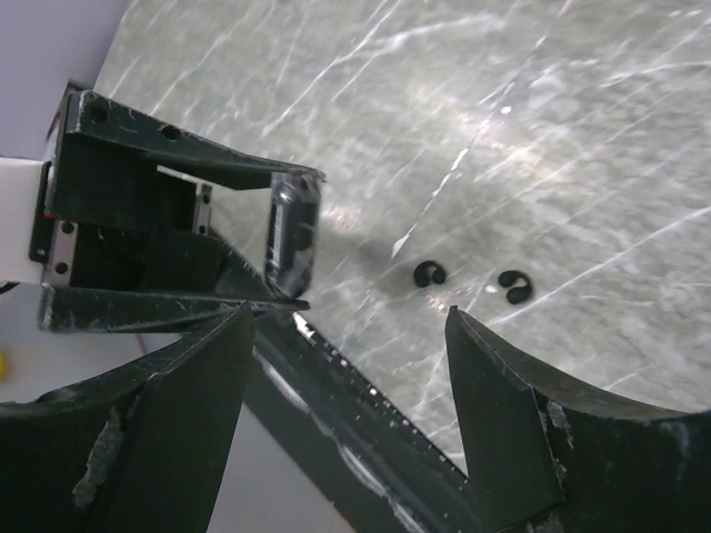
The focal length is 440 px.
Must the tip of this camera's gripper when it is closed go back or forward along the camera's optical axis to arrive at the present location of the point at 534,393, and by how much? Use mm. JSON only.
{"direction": "back", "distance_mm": 72}

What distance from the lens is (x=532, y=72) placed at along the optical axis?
0.34 meters

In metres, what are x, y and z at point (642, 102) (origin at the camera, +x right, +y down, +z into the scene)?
(0.195, -0.113, 0.302)

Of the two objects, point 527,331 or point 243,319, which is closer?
point 243,319

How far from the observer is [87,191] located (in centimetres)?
21.2

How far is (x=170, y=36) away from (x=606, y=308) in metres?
0.56

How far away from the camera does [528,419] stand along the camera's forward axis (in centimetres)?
7.5

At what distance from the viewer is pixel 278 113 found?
449 millimetres

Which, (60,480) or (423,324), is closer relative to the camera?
(60,480)

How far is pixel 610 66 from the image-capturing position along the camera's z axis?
1.023 ft

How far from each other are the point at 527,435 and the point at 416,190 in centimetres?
31.8

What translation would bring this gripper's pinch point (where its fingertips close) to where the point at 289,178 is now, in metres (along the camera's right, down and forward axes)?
(-0.032, -0.061, 0.068)

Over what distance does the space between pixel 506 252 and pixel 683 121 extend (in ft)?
0.48

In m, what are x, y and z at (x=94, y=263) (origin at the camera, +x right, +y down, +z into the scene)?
(-0.145, 0.000, 0.234)

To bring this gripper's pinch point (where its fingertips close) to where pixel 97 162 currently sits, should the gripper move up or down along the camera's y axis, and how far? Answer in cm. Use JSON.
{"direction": "up", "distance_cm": 6.9}

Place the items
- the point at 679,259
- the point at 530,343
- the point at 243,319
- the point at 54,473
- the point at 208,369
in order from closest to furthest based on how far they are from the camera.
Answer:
the point at 54,473
the point at 208,369
the point at 243,319
the point at 679,259
the point at 530,343

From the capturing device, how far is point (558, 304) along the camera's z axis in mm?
325

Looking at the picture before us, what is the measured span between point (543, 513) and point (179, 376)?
0.07m

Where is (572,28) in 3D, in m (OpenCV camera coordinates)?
(0.156, -0.177, 0.324)

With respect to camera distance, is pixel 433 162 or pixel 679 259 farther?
pixel 433 162

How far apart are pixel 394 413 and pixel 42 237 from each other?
0.954 ft

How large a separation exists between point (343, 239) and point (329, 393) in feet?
0.48

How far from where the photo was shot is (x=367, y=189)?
401 millimetres

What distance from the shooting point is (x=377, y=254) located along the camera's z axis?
15.53 inches

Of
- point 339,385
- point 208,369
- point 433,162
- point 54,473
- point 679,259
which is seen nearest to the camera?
point 54,473

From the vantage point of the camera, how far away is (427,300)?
37.2cm

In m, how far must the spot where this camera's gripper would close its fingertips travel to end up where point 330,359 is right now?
0.28
